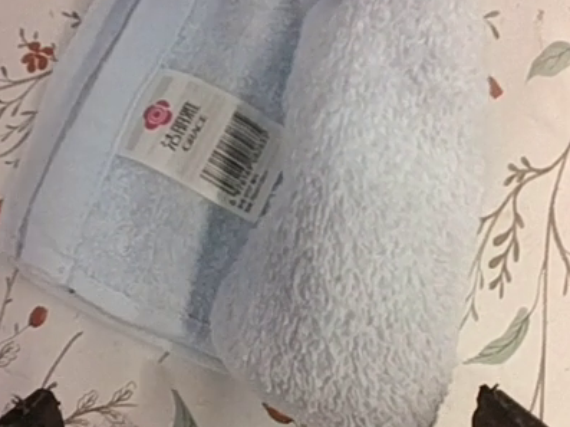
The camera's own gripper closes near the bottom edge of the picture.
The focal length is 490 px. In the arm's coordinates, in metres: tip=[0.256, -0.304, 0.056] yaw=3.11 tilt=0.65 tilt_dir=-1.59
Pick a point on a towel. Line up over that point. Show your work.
Towel: pixel (336, 315)
Spot straight below the gripper: (268, 421)
Error right in the picture ~ 0.013 m
Error up in the picture ~ 0.023 m
Picture right, in the arm's axes = (cos(yaw), sin(yaw)) = (cos(3.11), sin(3.11)) = (-1.000, 0.032)
Picture up, in the arm's axes = (-sin(yaw), cos(yaw)) = (-0.032, -1.000)
Move = error right * picture right + error up * picture up = 0.013 * (-1.000, 0.032) + 0.023 * (-0.032, -1.000) = (-0.014, -0.023) m
Goal = tip + move = (0.256, -0.304) + (-0.014, -0.023) = (0.242, -0.327) m
Length of the move = sqrt((-0.014)**2 + (-0.023)**2) = 0.027 m
Lined up before the move (within 0.02 m)? 0.027 >= 0.02, so no
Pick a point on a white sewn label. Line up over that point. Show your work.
White sewn label: pixel (190, 131)
Spot straight below the gripper: (268, 421)
Error right in the picture ~ -0.024 m
Error up in the picture ~ 0.075 m
Picture right, in the arm's axes = (cos(yaw), sin(yaw)) = (cos(3.11), sin(3.11)) = (-1.000, 0.032)
Picture up, in the arm's axes = (-sin(yaw), cos(yaw)) = (-0.032, -1.000)
Move = error right * picture right + error up * picture up = -0.024 * (-1.000, 0.032) + 0.075 * (-0.032, -1.000) = (0.022, -0.076) m
Goal = tip + move = (0.256, -0.304) + (0.022, -0.076) = (0.278, -0.380) m
Length of the move = sqrt(0.022**2 + (-0.076)**2) = 0.079 m
Lined up before the move (within 0.02 m)? 0.079 >= 0.02, so no
